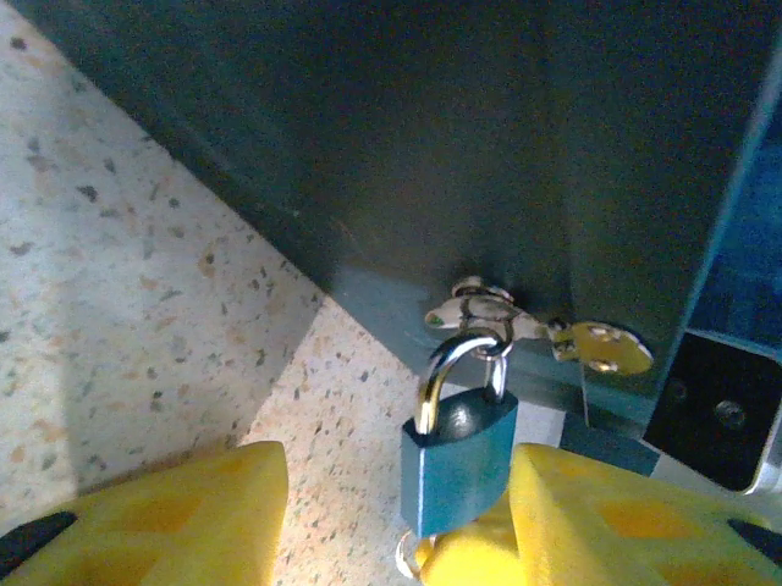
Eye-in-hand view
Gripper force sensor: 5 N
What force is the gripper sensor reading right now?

5 N

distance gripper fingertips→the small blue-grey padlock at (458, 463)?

1.2 centimeters, roughly.

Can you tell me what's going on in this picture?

A gripper with yellow fingers is close to a blue-grey padlock hanging from a metal hasp on a dark panel, with a speckled pale surface beside it.

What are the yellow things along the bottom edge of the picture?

The gripper's fingers

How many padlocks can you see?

There is one padlock.

